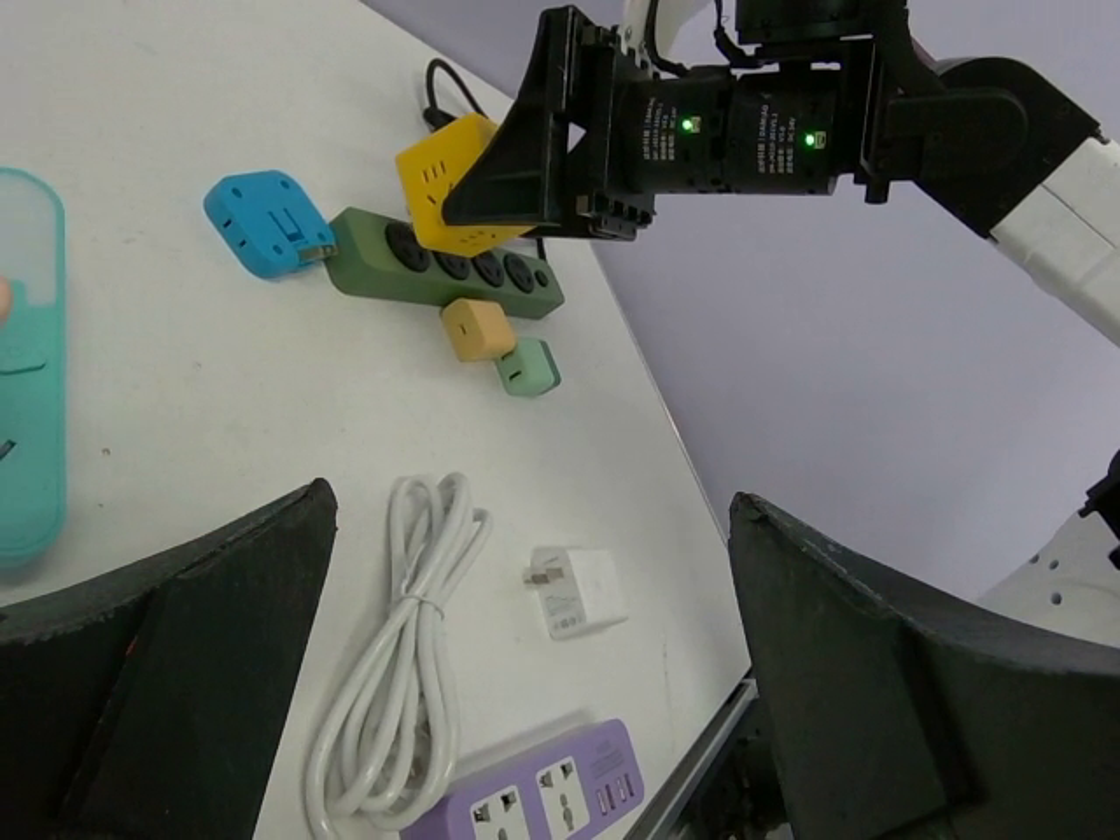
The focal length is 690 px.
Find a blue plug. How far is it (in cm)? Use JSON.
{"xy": [263, 210], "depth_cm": 37.5}
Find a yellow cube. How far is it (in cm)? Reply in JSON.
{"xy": [476, 324], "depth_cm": 48.6}
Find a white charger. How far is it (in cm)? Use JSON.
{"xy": [578, 581], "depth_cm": 44.1}
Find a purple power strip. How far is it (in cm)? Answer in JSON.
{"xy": [569, 786], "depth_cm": 35.4}
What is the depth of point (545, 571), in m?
0.450
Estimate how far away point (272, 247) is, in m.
0.368
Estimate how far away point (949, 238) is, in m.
0.699
